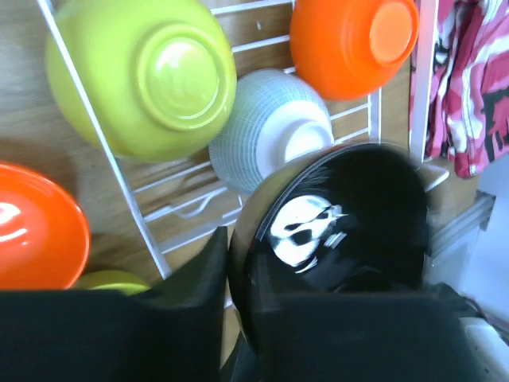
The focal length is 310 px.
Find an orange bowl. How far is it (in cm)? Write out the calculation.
Position in the image: (348, 44)
Edges: (291, 50), (412, 50)
Size in the image = 412 − 291 = 121 px
Real size ≈ 9.3 cm
Distance from the camera = focal length × real size / size in the image = 310 × 9.3 / 121 = 23.8 cm
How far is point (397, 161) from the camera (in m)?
0.14
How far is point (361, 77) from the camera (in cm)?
24.3
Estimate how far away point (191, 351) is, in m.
0.06
